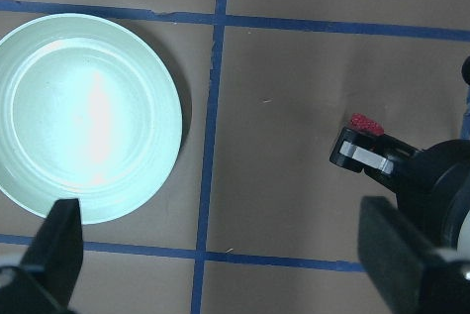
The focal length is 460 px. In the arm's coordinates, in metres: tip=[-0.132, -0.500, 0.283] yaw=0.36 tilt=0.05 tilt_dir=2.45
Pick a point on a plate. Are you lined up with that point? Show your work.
Plate: pixel (75, 117)
Spot straight below the gripper: (212, 88)
Error right in the image ≈ -0.130 m
Error up in the image ≈ -0.026 m
Image right, in the arm's axes = (cos(yaw), sin(yaw)) = (cos(0.36), sin(0.36)) = (0.936, 0.352)
Image up, in the arm's axes = (-sin(yaw), cos(yaw)) = (-0.352, 0.936)
Move = error right × image right + error up × image up = -0.130 × (0.936, 0.352) + (-0.026) × (-0.352, 0.936) = (-0.113, -0.070) m
Goal = tip + move = (-0.132, -0.500) + (-0.113, -0.070) = (-0.245, -0.570) m
Length of the move = √((-0.113)² + (-0.070)²) = 0.133 m
Lined up (within 0.02 m)? 0.133 ≥ 0.02, so no
